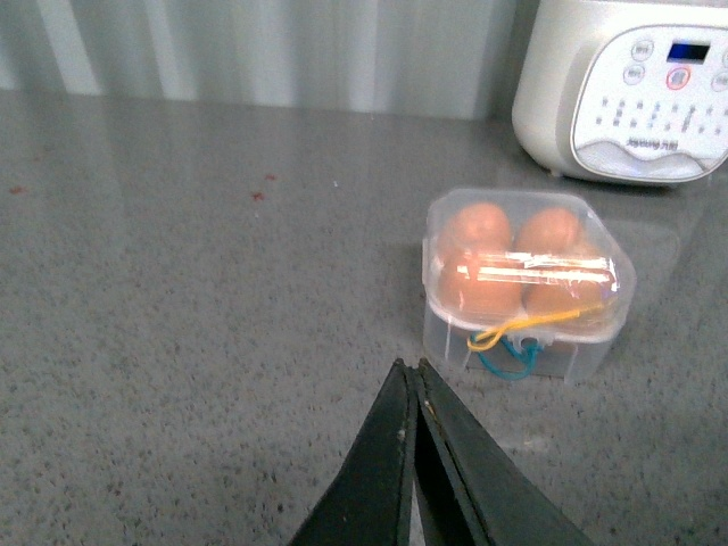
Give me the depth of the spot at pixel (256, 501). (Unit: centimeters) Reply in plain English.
The z-distance from the camera to the spot at pixel (256, 501) is 17.1 centimeters.
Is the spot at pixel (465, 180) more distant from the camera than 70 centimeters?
no
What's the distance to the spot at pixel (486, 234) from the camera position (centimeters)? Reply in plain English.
The depth at the spot at pixel (486, 234) is 25.0 centimeters.
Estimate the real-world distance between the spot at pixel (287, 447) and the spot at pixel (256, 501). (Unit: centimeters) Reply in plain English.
The vector from the spot at pixel (287, 447) to the spot at pixel (256, 501) has a length of 2.5 centimeters.
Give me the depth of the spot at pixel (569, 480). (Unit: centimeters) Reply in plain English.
The spot at pixel (569, 480) appears at a camera distance of 18.4 centimeters.
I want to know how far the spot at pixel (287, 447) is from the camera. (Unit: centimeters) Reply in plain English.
The distance between the lens and the spot at pixel (287, 447) is 19.0 centimeters.
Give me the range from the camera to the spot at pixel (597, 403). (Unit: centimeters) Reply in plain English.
The camera sees the spot at pixel (597, 403) at a depth of 22.0 centimeters.
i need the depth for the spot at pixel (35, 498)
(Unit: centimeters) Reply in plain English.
Seen from the camera, the spot at pixel (35, 498) lies at a depth of 16.7 centimeters.
